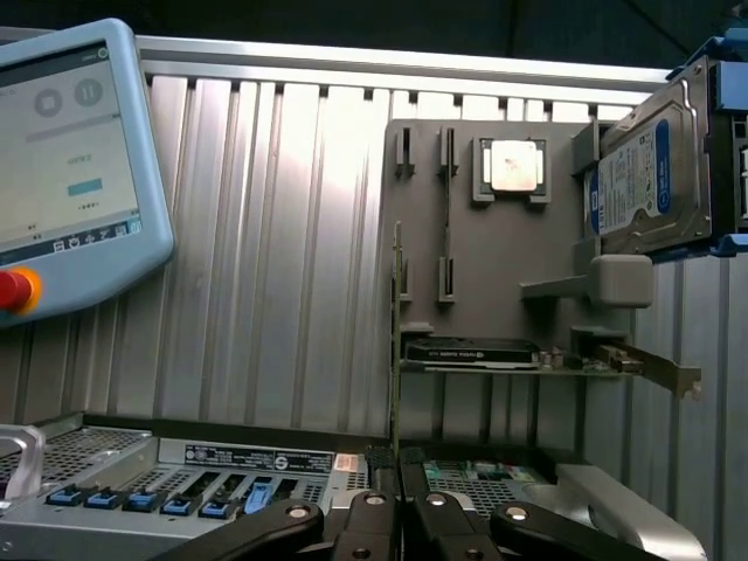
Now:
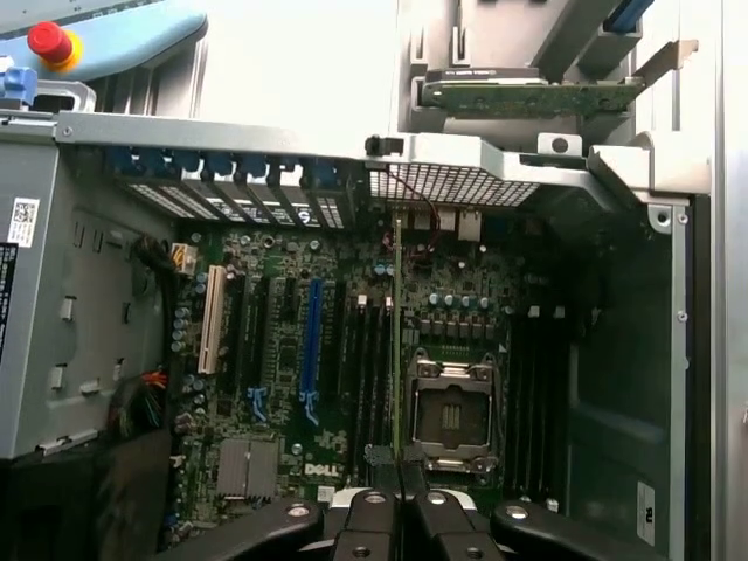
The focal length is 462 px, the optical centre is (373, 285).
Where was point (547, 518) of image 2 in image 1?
on the gripper
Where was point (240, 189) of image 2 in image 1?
hidden
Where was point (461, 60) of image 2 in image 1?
[448, 295]
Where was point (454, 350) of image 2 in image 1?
out of view
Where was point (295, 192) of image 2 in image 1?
hidden
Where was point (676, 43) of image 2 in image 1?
[676, 369]
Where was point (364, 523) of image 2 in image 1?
on the gripper
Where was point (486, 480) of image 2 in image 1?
out of view
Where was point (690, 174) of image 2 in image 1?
out of view
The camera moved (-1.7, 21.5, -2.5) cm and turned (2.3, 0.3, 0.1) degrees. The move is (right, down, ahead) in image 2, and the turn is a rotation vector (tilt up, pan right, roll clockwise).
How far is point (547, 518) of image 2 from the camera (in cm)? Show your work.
Same point in image 1: it moves with the camera, so can't triangulate
Depth by eye ≈ 8.9 cm
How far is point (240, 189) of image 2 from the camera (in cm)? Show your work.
Same point in image 1: hidden, so can't triangulate
Depth by eye ≈ 28.7 cm
